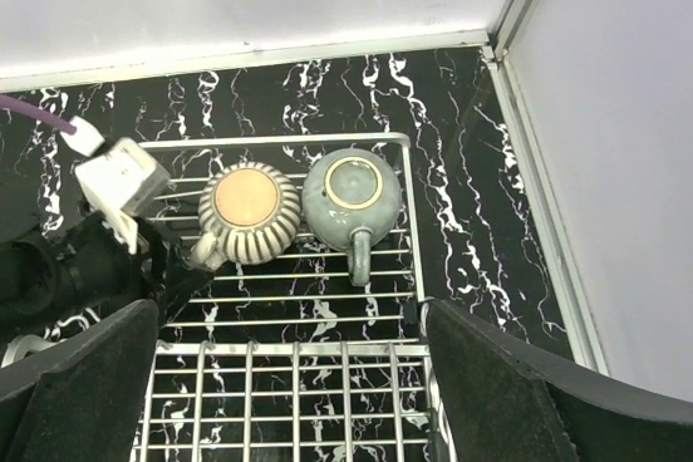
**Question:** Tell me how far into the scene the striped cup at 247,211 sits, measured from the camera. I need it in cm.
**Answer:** 46 centimeters.

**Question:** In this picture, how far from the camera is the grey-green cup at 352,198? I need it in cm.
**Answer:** Approximately 45 centimeters.

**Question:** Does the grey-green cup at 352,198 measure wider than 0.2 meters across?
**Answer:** No

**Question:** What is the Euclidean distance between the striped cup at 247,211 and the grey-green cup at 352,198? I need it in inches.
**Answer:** Approximately 4 inches.

